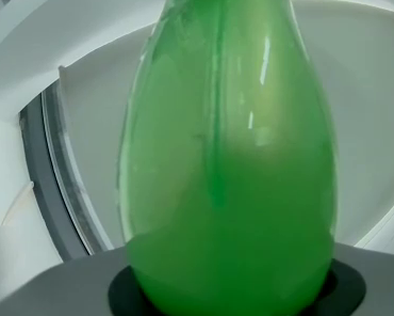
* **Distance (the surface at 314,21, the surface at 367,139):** 14.9 in.
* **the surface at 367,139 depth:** 10.7 in.
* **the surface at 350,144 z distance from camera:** 11.0 in.
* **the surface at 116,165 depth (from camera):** 12.9 in.
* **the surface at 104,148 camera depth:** 13.2 in.
